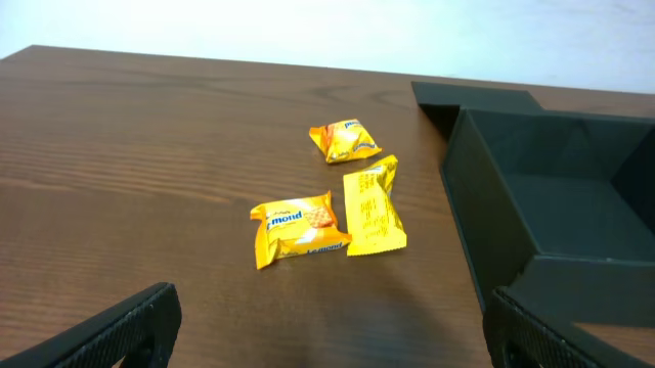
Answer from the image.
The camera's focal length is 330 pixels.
**Is the surface at <465, 35> nearer the camera than the surface at <561, 343> is? Yes or no?**
no

**Distance from camera: which is greater, the surface at <319, 154> or the surface at <512, 323>?**
the surface at <319, 154>

**Estimate the distance that separates the surface at <72, 234> and the surface at <465, 35>.**
roughly 60.9cm

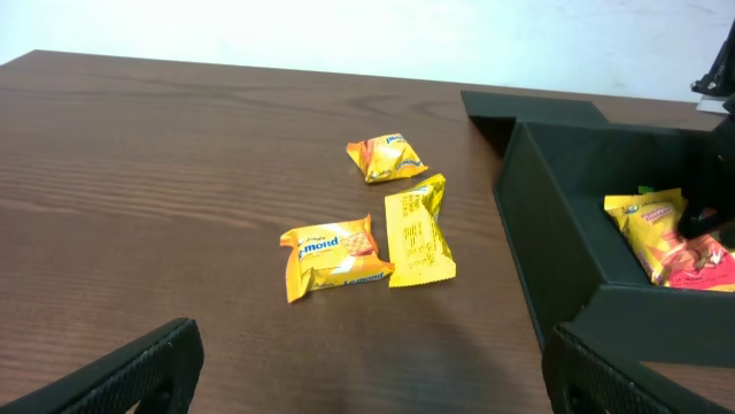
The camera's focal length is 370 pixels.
**Is the surface at <240, 60> nearer the camera than the surface at <533, 299> is? Yes or no?**
no

**Distance from camera: which is greater, the surface at <170, 207> or the surface at <311, 247>?**
the surface at <170, 207>

**Estimate the distance that separates the surface at <533, 299> and the surface at <170, 207>.**
roughly 32.0cm

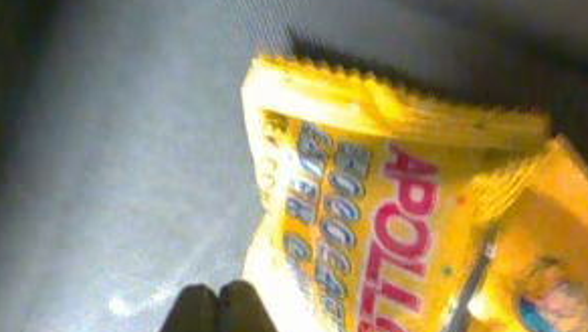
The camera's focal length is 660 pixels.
**Distance from camera: which is greater, the surface at <110, 294> or the surface at <481, 241>?**
the surface at <110, 294>

**Estimate the distance that separates the surface at <481, 241> and the surface at <110, 294>.**
roughly 8.0cm

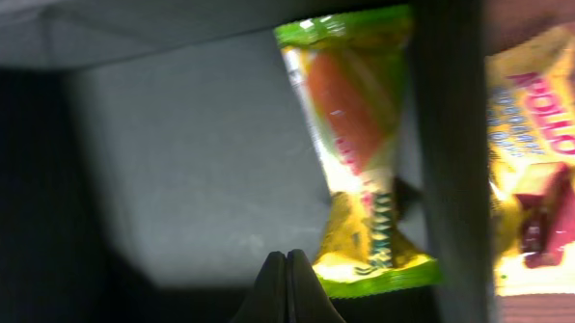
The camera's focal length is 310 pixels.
**Distance from camera: which is greater, the surface at <154, 40> or the surface at <73, 199>?**
the surface at <73, 199>

**Estimate the distance that separates the surface at <141, 68> and the surface at <73, 199>.**
roughly 8.3cm

